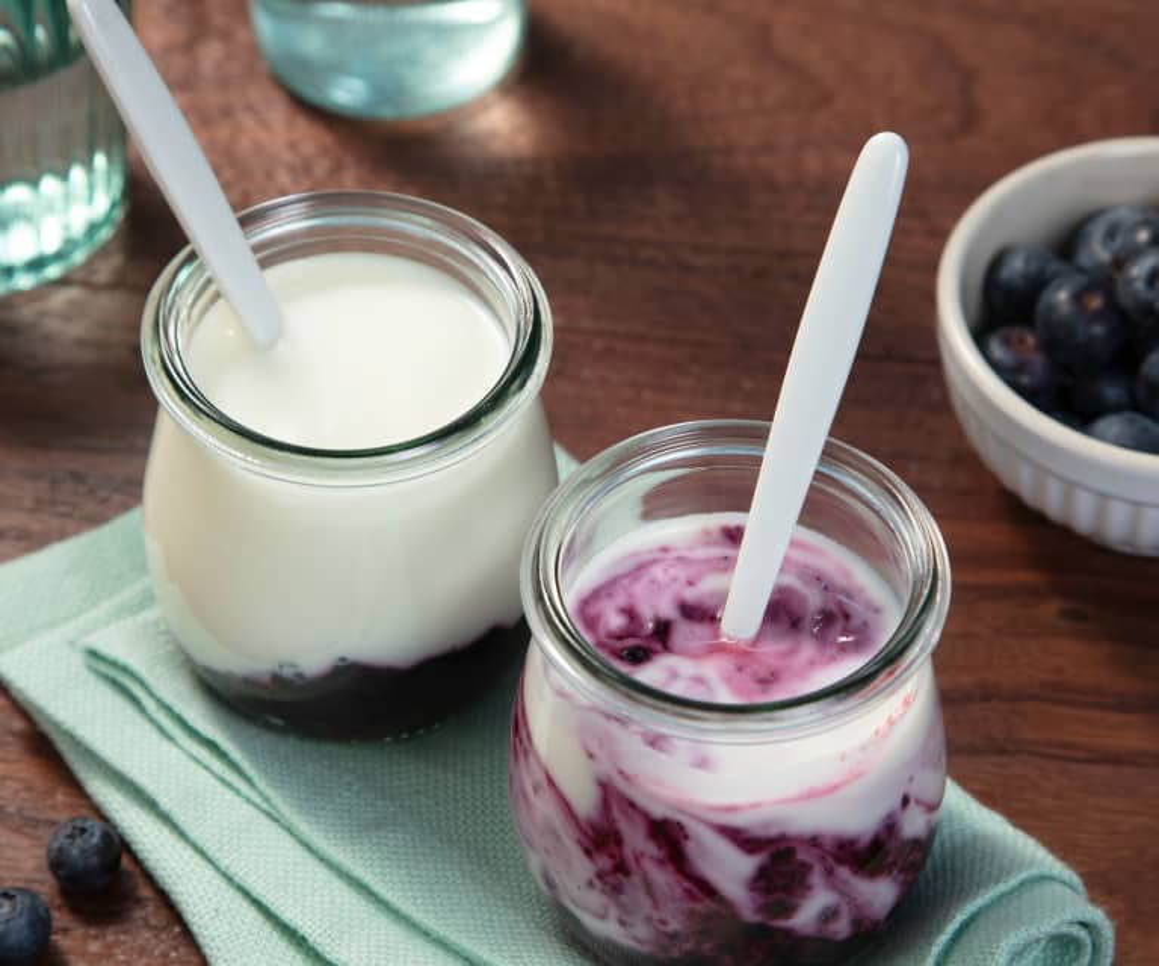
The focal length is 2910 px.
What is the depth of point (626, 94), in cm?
69.0
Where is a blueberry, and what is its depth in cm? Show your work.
Position in the image: (1079, 322)
Edges: (1057, 278), (1102, 366)
Size in pixels = √((1102 − 1057)² + (366 − 278)²) = 99 px
Actual size ≈ 2.0 cm
Distance = focal length × actual size / size in pixels = 2910 × 2.0 / 99 = 58.8 cm
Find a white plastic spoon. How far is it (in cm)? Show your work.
Position in the image: (816, 377)
Edges: (735, 640), (893, 136)
Size in pixels = √((893 − 735)² + (640 − 136)²) = 528 px
Actual size ≈ 7.8 cm
Distance = focal length × actual size / size in pixels = 2910 × 7.8 / 528 = 43.0 cm
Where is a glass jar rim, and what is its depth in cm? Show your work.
Position in the image: (713, 712)
Edges: (523, 564), (946, 600)
Size in pixels = √((946 − 523)² + (600 − 564)²) = 425 px
Actual size ≈ 6.7 cm
Distance = focal length × actual size / size in pixels = 2910 × 6.7 / 425 = 45.9 cm
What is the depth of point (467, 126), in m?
0.683
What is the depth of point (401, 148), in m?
0.674
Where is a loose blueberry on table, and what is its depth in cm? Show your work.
Position in the image: (85, 854)
Edges: (80, 817), (88, 891)
Size in pixels = √((88 − 80)² + (891 − 817)²) = 74 px
Actual size ≈ 1.3 cm
Distance = focal length × actual size / size in pixels = 2910 × 1.3 / 74 = 51.1 cm
